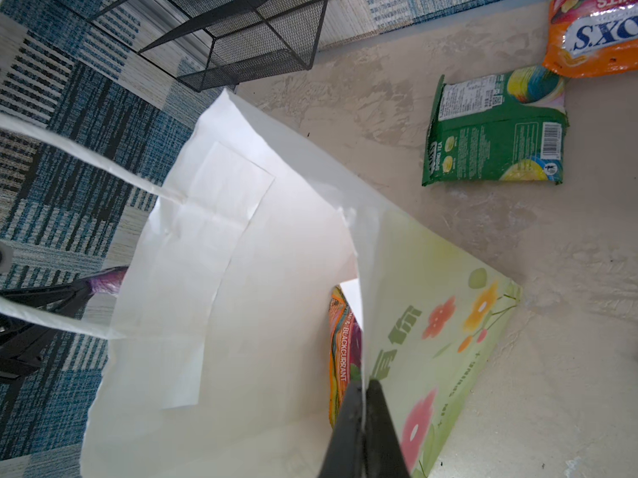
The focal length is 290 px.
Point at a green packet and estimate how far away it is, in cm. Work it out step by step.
Pixel: (499, 121)
Edge pixels: (494, 74), (495, 180)
Apparent size = sqrt((495 - 494)^2 + (180 - 74)^2) = 106 px
Actual size: about 12.1 cm
Depth = focal length * actual size / apparent size = 290 * 12.1 / 106 = 33.1 cm
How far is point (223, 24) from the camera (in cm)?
57.0
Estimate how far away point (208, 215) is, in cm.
16.9
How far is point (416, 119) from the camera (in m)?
0.409
